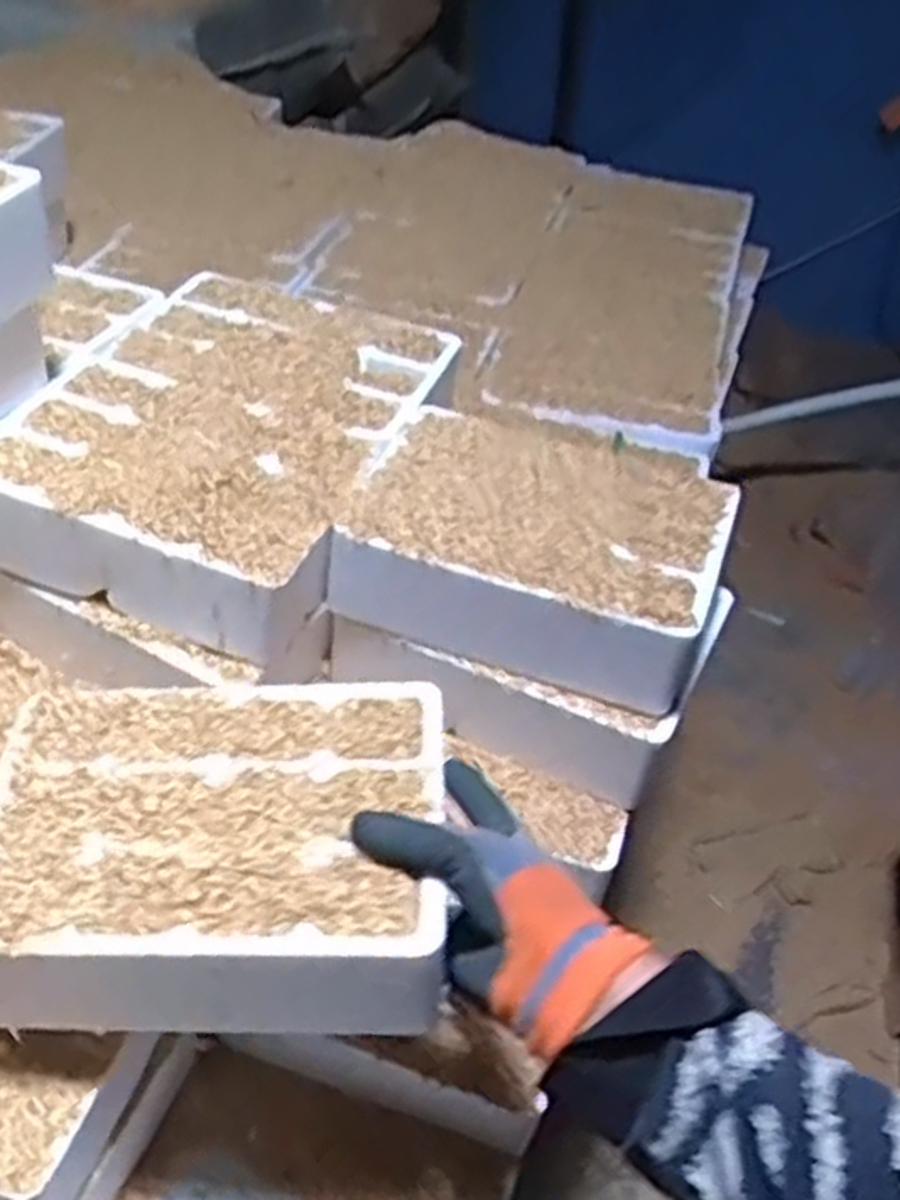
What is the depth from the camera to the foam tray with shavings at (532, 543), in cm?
76.8
